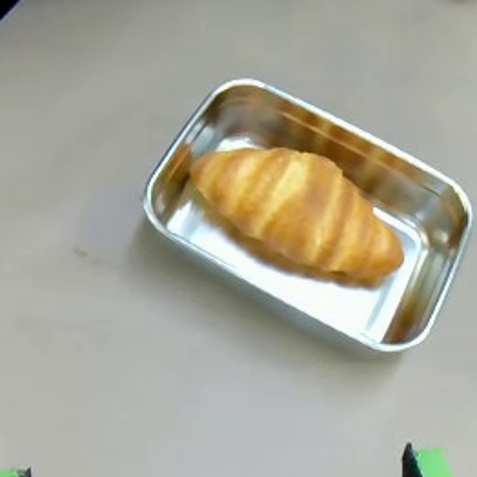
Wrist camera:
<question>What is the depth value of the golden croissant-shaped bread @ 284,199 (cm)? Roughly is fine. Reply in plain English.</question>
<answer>From the lens, the golden croissant-shaped bread @ 284,199 is about 40 centimetres away.</answer>
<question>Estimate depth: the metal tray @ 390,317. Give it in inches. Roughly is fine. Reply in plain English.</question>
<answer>The estimated depth of the metal tray @ 390,317 from the camera is 17 inches.</answer>
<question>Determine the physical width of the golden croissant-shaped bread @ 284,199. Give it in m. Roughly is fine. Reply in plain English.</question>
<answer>To grasp the golden croissant-shaped bread @ 284,199, the gripper must open about 0.07 metres.</answer>
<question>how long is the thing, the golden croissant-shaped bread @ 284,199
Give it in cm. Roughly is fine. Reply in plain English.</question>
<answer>The longest side of the golden croissant-shaped bread @ 284,199 is approximately 13 centimetres.</answer>
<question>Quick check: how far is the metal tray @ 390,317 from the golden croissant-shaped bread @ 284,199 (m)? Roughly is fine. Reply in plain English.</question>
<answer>The actual distance between the metal tray @ 390,317 and the golden croissant-shaped bread @ 284,199 is close to 0.10 metres.</answer>
